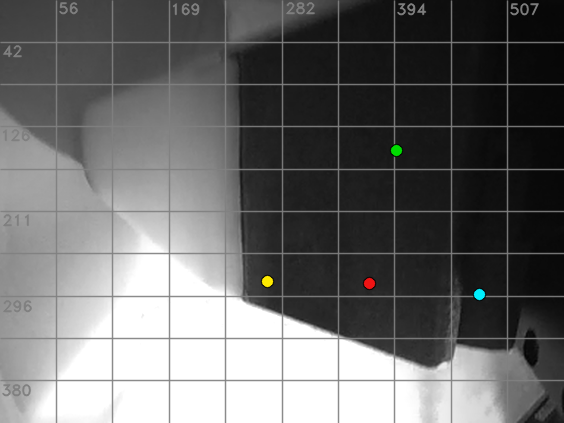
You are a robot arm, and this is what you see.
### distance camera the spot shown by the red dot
81 mm.

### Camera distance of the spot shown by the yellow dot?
83 mm.

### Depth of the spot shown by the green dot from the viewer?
75 mm.

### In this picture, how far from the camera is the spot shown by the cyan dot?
86 mm.

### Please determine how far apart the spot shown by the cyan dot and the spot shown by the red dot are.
19 mm.

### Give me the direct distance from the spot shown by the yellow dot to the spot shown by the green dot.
26 mm.

